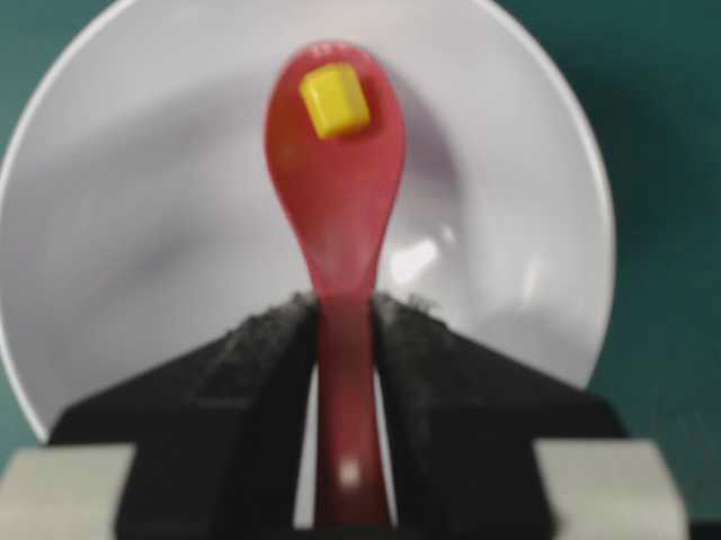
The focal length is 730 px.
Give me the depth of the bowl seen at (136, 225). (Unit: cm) It's roughly 20.8 centimeters from the lens.
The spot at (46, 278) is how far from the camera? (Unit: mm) The depth is 190 millimeters.
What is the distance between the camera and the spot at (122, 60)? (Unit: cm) About 18.1 centimeters from the camera.
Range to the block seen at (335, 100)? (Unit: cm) Roughly 18.4 centimeters from the viewpoint.
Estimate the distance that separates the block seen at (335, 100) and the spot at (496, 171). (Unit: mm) About 47 millimeters apart.
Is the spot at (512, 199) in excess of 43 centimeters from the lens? Nope.
